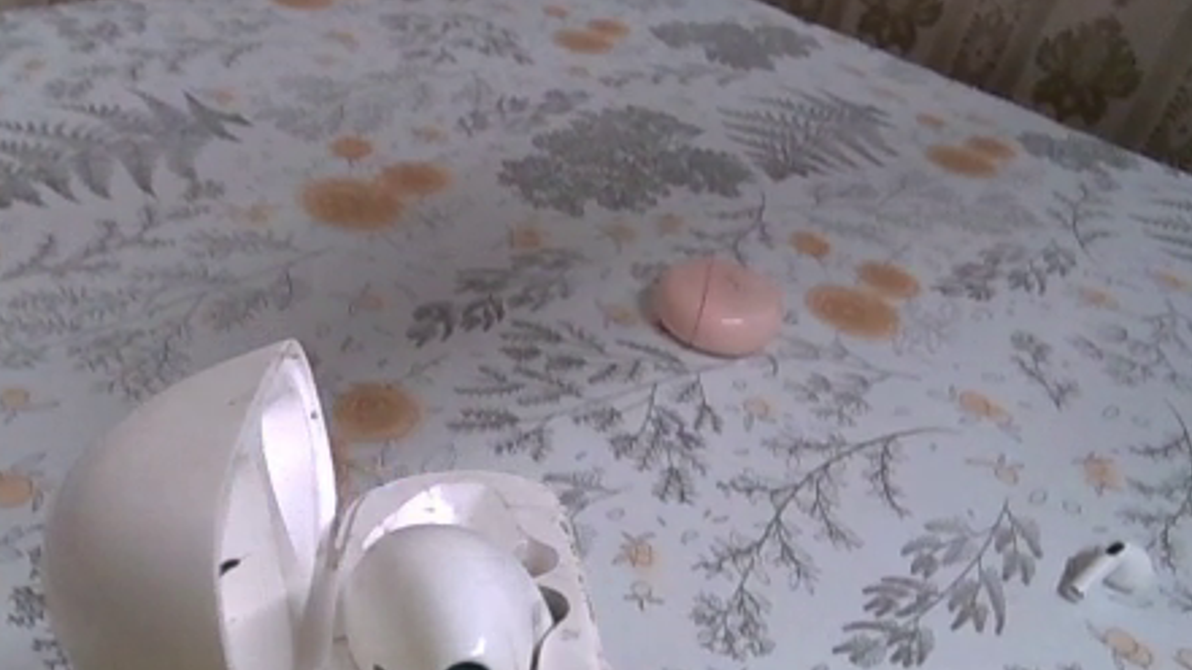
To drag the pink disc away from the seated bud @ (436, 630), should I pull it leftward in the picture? no
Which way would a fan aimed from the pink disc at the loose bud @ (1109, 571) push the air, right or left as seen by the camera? right
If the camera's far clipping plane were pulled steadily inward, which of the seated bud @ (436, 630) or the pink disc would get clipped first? the pink disc
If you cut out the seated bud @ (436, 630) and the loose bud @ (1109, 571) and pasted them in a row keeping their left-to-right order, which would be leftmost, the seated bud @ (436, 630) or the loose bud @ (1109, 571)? the seated bud
